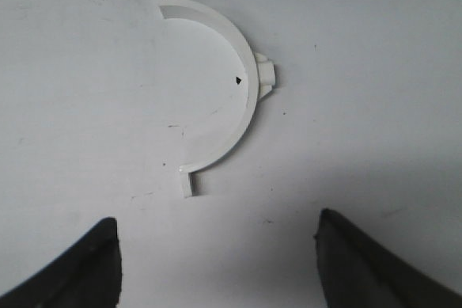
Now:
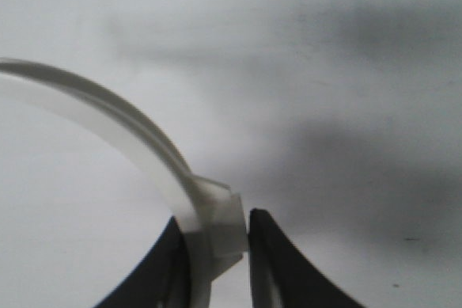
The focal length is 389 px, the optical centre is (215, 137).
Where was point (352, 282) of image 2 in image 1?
[140, 165]
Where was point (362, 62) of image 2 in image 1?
[136, 8]
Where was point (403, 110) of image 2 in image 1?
[165, 38]
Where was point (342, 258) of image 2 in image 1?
[132, 147]
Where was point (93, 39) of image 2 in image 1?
out of view
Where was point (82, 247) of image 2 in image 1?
out of view
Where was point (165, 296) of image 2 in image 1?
on the gripper
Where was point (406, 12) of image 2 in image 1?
out of view
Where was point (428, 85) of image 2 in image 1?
[178, 21]
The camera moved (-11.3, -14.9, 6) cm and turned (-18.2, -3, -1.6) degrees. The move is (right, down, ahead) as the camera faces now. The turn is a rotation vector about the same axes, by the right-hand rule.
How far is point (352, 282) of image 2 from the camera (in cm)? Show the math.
Match in image 1: (140, 165)
Lens distortion: small
With the camera's turn undone = (140, 165) rotated by (18.2, 3, 1.6) degrees = (160, 38)
Parallax in y = 38 - 282 = -244 px
Pixels from centre = 38 - 137 = -99 px
Depth = (focal length * move down - pixels from centre * move ahead) / parallax = (389 * (-14.9) - (-99) * 6) / (-244) = (-5796.1 - (-594)) / (-244) = -5202.1 / (-244) = 21.3 cm
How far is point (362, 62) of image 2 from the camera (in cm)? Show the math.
Match in image 1: (136, 8)
Lens distortion: small
With the camera's turn undone = (136, 8) rotated by (18.2, 3, 1.6) degrees = (151, -151)
Parallax in y = -151 - 62 = -213 px
Pixels from centre = -151 - 137 = -288 px
Depth = (focal length * move down - pixels from centre * move ahead) / parallax = (389 * (-14.9) - (-288) * 6) / (-213) = (-5796.1 - (-1728)) / (-213) = -4068.1 / (-213) = 19.1 cm
